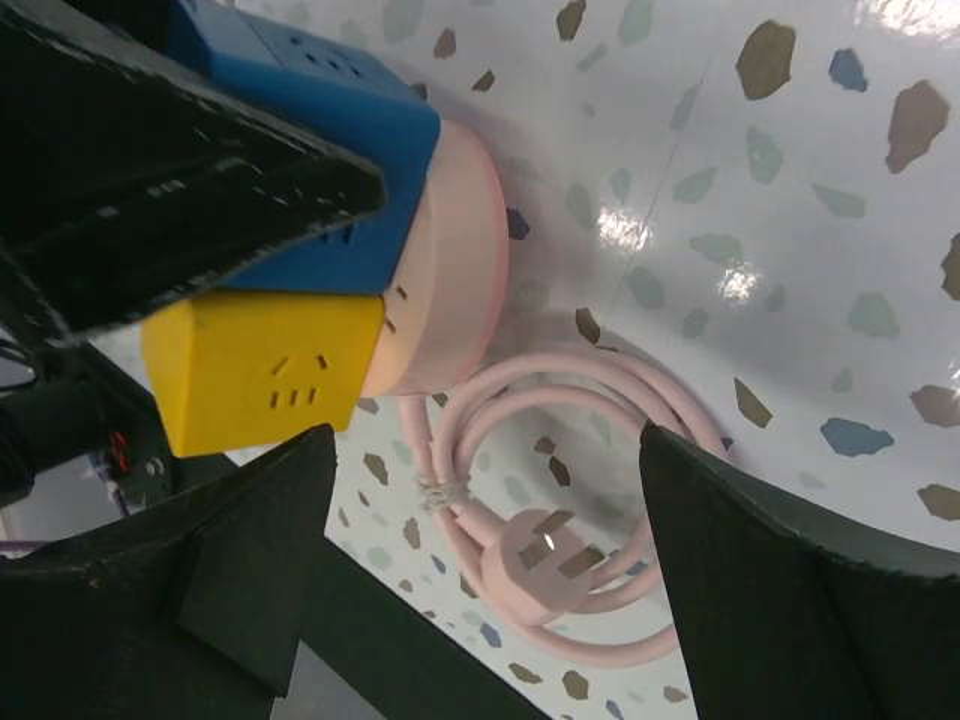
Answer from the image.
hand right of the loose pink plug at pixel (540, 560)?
No
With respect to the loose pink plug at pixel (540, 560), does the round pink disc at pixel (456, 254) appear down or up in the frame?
Up
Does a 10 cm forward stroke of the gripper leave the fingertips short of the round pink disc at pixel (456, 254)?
No
